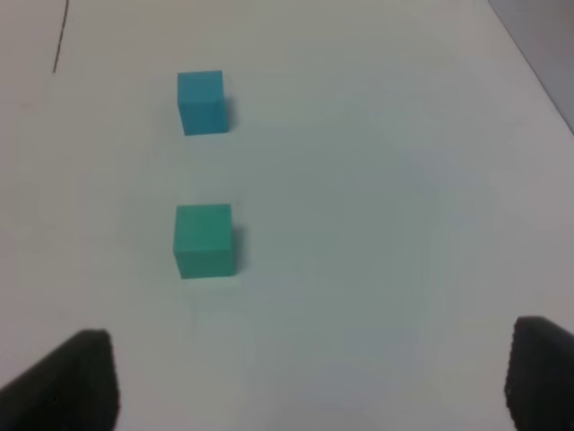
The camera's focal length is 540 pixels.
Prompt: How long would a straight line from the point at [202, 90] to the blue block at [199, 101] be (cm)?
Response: 1.4 cm

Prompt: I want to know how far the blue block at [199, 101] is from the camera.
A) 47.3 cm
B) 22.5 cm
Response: A

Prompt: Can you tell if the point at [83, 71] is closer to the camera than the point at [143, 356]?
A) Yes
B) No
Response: B

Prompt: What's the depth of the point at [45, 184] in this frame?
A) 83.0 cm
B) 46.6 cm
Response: B

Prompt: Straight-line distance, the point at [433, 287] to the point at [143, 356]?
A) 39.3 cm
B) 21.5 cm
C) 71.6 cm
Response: B

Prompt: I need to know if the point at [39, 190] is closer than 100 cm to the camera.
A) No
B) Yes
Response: B

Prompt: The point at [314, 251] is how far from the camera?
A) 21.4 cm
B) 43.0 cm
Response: B

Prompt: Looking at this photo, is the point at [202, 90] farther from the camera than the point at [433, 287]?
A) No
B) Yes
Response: B

